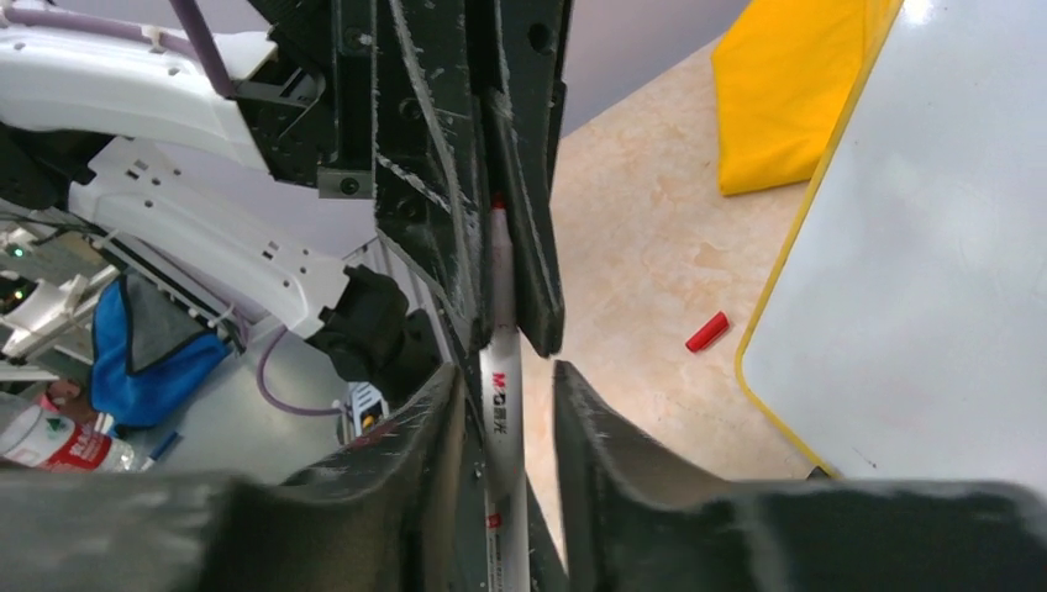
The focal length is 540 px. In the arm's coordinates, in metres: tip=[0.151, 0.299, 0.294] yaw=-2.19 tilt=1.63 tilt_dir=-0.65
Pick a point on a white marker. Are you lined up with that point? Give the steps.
White marker: pixel (499, 358)
Spot straight below the gripper: (509, 373)
Offset right in the image ≈ 0.009 m
Offset up in the image ≈ -0.012 m (measured in the arm's xy plane; from this camera angle, the point appears above the landing spot)
Image right, in the arm's axes = (cos(yaw), sin(yaw)) = (cos(-2.19), sin(-2.19)) = (-0.580, -0.814)
Image up, in the arm's axes = (-sin(yaw), cos(yaw)) = (0.814, -0.580)
Move = offset right · image right + offset up · image up = 0.009 · (-0.580, -0.814) + (-0.012) · (0.814, -0.580) = (-0.015, 0.000) m
Target = tip + move = (0.151, 0.299) + (-0.015, 0.000) = (0.136, 0.299) m
Distance to move = √((-0.015)² + 0.000²) = 0.015 m
Lined up (within 0.02 m)? 0.015 < 0.02, so yes
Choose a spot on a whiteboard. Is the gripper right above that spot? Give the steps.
Whiteboard: pixel (892, 360)
Spot straight below the gripper: (509, 373)
Offset right in the image ≈ 0.138 m
Offset up in the image ≈ 0.084 m
Image right, in the arm's axes = (cos(yaw), sin(yaw)) = (cos(-2.19), sin(-2.19)) = (-0.580, -0.814)
Image up, in the arm's axes = (-sin(yaw), cos(yaw)) = (0.814, -0.580)
Move = offset right · image right + offset up · image up = 0.138 · (-0.580, -0.814) + 0.084 · (0.814, -0.580) = (-0.012, -0.161) m
Target = tip + move = (0.151, 0.299) + (-0.012, -0.161) = (0.139, 0.138) m
Distance to move = √((-0.012)² + (-0.161)²) = 0.161 m
Lined up (within 0.02 m)? 0.161 ≥ 0.02, so no
